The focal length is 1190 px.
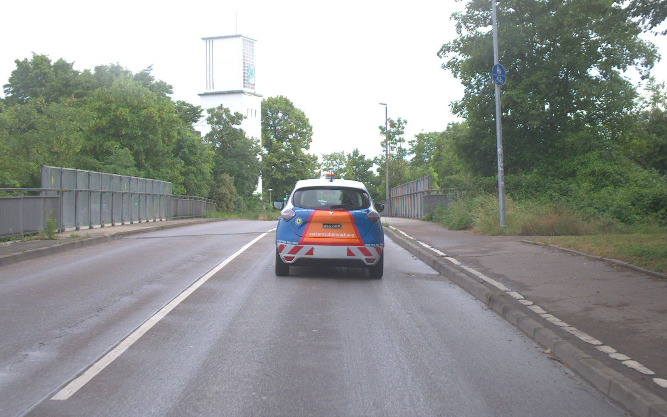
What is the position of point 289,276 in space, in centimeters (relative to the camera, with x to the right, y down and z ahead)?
(-63, 107, 1790)

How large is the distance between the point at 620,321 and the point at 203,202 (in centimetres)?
5409

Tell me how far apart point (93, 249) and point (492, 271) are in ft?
35.2

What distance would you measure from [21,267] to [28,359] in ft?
34.7

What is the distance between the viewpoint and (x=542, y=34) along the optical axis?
3977 cm

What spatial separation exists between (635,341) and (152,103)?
180 ft

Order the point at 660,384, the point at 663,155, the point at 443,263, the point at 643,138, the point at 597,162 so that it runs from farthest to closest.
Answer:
1. the point at 663,155
2. the point at 643,138
3. the point at 597,162
4. the point at 443,263
5. the point at 660,384

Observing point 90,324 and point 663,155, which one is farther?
point 663,155

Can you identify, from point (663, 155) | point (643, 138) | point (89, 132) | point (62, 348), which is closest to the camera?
point (62, 348)

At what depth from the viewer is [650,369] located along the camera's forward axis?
29.0 feet

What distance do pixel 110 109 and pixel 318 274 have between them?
4526 centimetres

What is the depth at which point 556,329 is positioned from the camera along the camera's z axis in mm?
11478

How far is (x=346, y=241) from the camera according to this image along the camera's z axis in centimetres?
1771

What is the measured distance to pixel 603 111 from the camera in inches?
1658

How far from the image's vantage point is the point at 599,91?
39.0m

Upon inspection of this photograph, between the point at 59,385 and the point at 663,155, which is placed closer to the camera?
the point at 59,385

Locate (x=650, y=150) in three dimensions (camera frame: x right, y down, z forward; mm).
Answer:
(11808, -1963, 44026)

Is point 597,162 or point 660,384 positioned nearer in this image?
point 660,384

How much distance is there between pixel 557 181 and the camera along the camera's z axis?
39131 mm

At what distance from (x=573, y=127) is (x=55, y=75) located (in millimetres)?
47951

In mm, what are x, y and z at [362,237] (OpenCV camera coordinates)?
(467, 484, 17718)

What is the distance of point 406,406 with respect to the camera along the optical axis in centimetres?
815

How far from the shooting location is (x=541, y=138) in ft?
133
